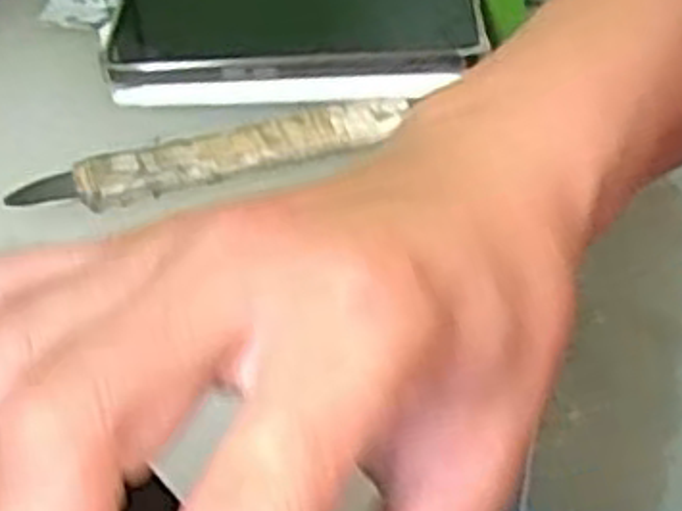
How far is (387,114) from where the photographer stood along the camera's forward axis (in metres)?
0.455

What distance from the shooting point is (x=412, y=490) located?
22.8cm

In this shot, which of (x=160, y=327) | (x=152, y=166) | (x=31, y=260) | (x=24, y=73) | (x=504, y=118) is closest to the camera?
(x=160, y=327)

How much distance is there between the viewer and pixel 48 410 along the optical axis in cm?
18.0

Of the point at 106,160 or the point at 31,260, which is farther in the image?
the point at 106,160

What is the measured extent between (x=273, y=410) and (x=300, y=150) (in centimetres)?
27.0

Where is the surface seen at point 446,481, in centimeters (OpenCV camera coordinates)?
(2.1, 4.6, 23.0)

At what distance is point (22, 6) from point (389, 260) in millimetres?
411

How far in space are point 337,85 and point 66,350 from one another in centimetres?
30.2

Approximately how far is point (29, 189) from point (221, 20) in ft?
0.495

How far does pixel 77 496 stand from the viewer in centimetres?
18.2

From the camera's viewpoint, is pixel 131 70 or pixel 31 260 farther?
pixel 131 70

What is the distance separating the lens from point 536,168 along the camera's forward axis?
0.861ft

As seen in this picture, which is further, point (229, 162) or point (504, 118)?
point (229, 162)

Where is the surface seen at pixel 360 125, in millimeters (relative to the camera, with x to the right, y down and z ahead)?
(8, -51, 450)

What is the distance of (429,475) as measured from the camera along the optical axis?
8.99 inches

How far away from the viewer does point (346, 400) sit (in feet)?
0.617

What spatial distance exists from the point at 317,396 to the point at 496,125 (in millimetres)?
109

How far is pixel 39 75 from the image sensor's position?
50.5 cm

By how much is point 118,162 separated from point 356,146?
0.094 meters

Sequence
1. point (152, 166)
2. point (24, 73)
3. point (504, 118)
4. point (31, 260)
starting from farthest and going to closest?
point (24, 73) > point (152, 166) > point (504, 118) > point (31, 260)

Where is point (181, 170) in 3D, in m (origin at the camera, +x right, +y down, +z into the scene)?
(-0.062, -0.033, 0.440)

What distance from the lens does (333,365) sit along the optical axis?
19.0cm
